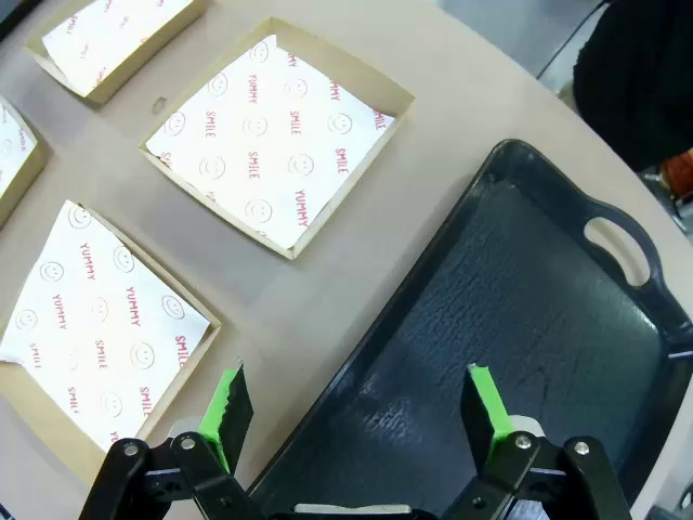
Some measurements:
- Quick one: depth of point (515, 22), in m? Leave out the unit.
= 0.860
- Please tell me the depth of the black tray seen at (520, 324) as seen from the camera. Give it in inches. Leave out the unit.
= 10.4
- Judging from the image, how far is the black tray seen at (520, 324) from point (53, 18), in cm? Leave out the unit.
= 52.1
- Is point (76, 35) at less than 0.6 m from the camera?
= yes
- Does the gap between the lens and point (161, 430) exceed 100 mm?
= yes
